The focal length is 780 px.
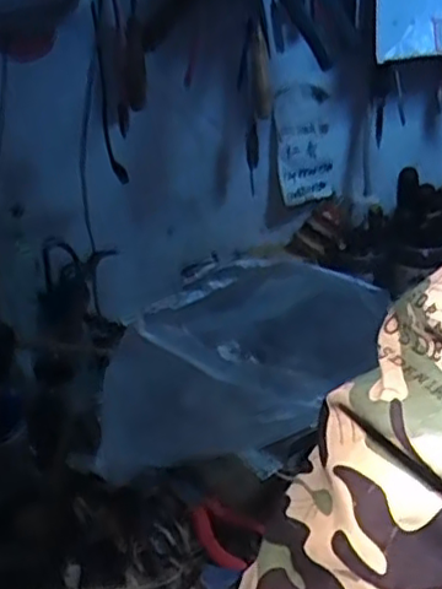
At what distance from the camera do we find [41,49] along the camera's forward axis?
909 mm

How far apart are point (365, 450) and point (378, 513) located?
0.034m

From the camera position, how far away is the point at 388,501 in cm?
35.6

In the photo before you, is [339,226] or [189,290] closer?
[189,290]

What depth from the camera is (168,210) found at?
0.985 m

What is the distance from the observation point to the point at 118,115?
884 mm

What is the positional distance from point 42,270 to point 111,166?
0.148 metres

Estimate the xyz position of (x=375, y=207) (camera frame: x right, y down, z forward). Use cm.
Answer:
(19.8, -11.1, 99.7)

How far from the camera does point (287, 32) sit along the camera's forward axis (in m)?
0.899

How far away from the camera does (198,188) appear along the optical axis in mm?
991

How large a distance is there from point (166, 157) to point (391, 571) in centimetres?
69.2

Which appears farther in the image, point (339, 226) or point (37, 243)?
point (339, 226)

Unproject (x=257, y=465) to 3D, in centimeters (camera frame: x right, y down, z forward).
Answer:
(3.2, 15.3, 68.8)

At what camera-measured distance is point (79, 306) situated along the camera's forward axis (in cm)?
98.0

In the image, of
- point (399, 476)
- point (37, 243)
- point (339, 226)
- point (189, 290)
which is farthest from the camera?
point (339, 226)

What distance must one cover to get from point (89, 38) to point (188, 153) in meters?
0.173

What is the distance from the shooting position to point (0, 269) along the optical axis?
2.643 ft

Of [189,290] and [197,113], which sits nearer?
[189,290]

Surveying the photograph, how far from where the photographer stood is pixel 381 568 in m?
0.343

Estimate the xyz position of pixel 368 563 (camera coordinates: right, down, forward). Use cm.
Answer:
(6.7, 12.3, 34.6)

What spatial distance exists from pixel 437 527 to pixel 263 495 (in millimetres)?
358

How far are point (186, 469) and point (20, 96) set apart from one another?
45.4 centimetres

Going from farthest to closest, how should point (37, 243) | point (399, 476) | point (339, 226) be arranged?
point (339, 226)
point (37, 243)
point (399, 476)
